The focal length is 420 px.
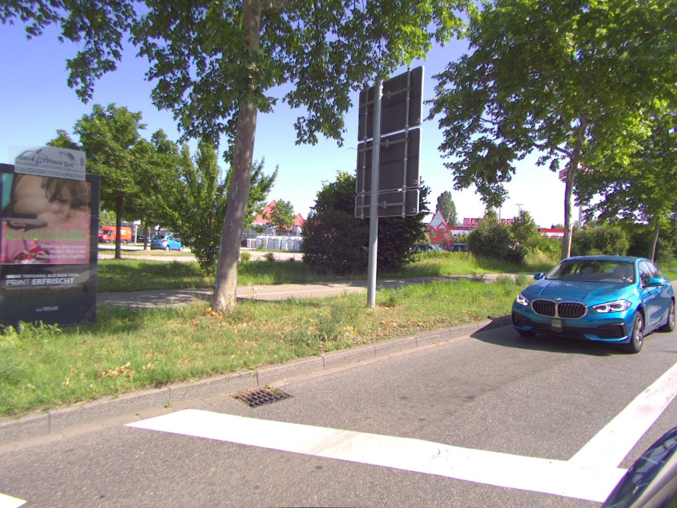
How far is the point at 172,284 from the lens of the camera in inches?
481

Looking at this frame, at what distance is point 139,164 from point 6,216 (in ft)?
47.0

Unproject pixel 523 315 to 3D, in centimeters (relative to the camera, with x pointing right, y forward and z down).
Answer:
(315, 740, 101)

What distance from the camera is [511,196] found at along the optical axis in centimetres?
2016

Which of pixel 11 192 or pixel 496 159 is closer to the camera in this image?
pixel 11 192

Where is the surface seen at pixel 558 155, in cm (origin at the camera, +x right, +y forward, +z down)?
(979, 1930, -424)

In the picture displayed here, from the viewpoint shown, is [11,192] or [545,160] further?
[545,160]

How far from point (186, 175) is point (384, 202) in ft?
25.1

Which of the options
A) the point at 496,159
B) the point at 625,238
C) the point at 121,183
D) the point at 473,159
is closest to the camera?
the point at 473,159

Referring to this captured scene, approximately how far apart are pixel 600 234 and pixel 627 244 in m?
2.44

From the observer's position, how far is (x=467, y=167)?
17407mm

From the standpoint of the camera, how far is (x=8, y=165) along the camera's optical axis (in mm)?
5752

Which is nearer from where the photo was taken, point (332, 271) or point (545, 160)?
point (332, 271)

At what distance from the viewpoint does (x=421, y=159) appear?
8665 mm

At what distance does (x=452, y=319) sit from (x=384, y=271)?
37.7 ft

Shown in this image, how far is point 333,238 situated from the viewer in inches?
730

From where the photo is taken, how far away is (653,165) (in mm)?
24229

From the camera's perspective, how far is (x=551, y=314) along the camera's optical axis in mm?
6945

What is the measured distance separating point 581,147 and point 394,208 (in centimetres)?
1135

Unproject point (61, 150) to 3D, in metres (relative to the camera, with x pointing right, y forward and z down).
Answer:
(-11.83, 17.30, -4.26)

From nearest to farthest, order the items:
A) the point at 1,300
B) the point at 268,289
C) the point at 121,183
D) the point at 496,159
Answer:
the point at 1,300
the point at 268,289
the point at 121,183
the point at 496,159

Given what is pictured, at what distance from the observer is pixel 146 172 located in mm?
18695

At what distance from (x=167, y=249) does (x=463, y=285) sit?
28.1 m
